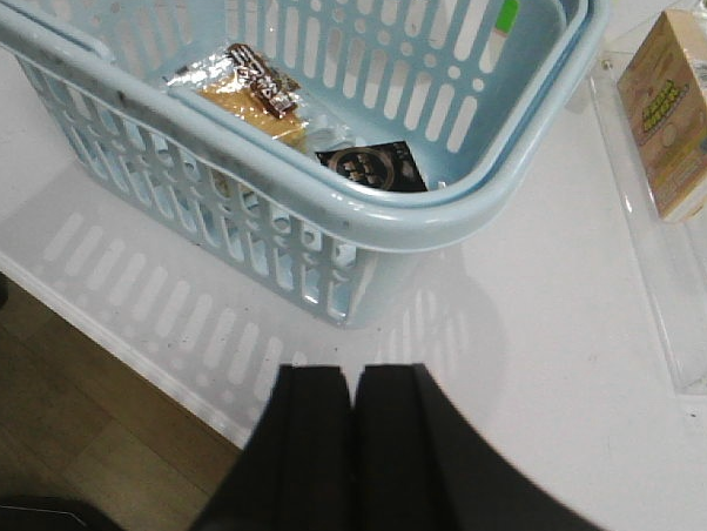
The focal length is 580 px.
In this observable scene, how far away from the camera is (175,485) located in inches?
42.37

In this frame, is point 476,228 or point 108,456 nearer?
point 476,228

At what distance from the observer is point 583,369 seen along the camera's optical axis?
0.40 metres

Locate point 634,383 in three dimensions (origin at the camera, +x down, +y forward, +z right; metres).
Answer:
(0.080, 0.403, 0.192)

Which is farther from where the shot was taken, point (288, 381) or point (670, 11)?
point (670, 11)

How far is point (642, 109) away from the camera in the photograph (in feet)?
1.62

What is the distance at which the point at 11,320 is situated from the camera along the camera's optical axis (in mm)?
1191

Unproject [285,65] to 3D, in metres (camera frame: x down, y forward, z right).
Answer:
(-0.165, 0.474, -0.056)

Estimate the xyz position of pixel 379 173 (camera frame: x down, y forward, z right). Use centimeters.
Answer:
(-6.8, 42.2, 1.9)

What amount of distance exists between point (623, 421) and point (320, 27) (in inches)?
13.65

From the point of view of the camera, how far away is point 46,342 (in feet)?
3.86

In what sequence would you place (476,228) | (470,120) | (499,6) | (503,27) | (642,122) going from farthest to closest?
1. (642,122)
2. (470,120)
3. (503,27)
4. (499,6)
5. (476,228)

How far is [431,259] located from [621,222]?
164mm

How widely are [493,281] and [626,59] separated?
26.8 cm

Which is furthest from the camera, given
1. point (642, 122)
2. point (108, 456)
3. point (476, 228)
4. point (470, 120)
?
point (108, 456)

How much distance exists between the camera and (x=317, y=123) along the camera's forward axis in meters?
0.47

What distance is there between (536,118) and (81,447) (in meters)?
1.10

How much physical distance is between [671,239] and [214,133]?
392 mm

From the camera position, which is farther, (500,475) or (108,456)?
(108,456)

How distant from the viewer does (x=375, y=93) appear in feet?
1.48

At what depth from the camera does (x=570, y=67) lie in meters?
0.27

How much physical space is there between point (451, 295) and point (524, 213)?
101 millimetres

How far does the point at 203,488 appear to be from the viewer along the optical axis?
3.543ft
